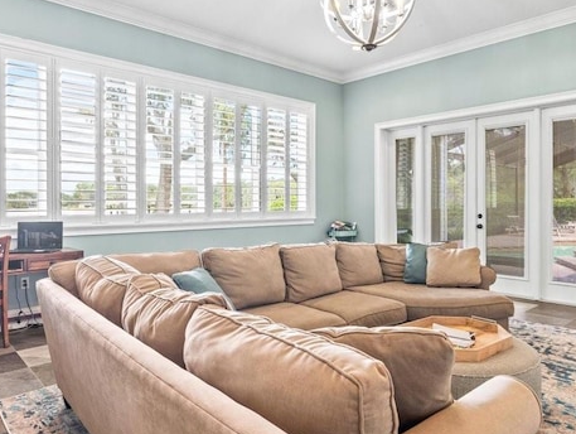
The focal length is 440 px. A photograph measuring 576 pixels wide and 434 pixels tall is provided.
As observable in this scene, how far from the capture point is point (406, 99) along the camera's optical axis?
20.4 ft

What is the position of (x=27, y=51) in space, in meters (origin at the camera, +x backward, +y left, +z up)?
(-4.19, 2.41, 1.53)

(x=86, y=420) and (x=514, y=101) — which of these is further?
(x=514, y=101)

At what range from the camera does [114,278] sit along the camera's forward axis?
6.60ft

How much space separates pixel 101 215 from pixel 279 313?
2.66 meters

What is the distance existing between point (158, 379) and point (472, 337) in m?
1.76

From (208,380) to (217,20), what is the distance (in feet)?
15.7

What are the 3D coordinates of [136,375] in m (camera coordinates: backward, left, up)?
(-1.16, 0.39, -0.41)

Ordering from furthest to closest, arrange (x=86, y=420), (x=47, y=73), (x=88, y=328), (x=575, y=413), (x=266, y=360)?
(x=47, y=73) → (x=575, y=413) → (x=86, y=420) → (x=88, y=328) → (x=266, y=360)

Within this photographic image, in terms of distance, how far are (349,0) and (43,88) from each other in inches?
120

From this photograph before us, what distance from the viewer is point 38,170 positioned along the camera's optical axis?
4.27 m

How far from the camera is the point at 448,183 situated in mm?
5931

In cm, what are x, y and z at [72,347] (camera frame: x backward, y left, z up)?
(-181, 86, -52)

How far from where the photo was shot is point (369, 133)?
22.1 ft

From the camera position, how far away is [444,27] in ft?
16.8

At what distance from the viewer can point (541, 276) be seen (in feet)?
16.6

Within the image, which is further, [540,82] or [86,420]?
[540,82]

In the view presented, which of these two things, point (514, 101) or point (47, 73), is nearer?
point (47, 73)

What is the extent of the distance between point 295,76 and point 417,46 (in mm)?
1753

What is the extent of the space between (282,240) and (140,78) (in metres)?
2.78

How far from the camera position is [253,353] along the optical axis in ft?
3.30

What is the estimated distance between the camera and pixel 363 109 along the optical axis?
6.82 metres

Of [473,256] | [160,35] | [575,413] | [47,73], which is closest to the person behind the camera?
[575,413]
